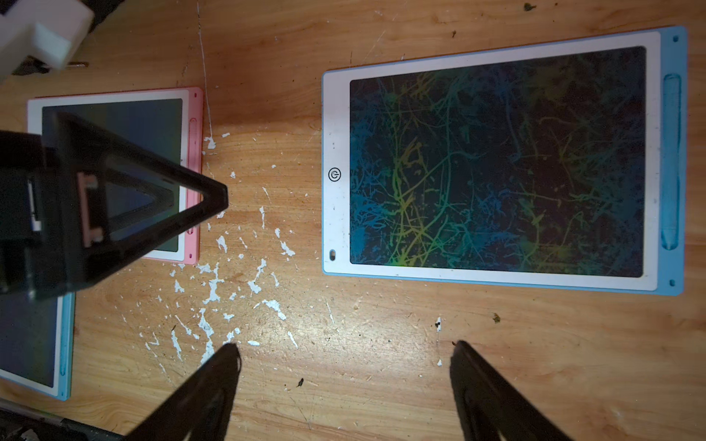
Sideways adjustment for the tablet at (503, 162)? In cm, please. -> I need to move sideways to line up with the tablet at (503, 162), and the move is 13.4 cm to the right.
How far should the fingers shift up or down, in the wrist frame, to be in line with the tablet at (503, 162)? In cm, please. -> For the arm to point straight at the tablet at (503, 162), its up/down shift in the gripper's own frame is 3.1 cm up.
Would the gripper still be short of the tablet at (503, 162) after advancing 20 cm in the direction it points? True or false? -> false
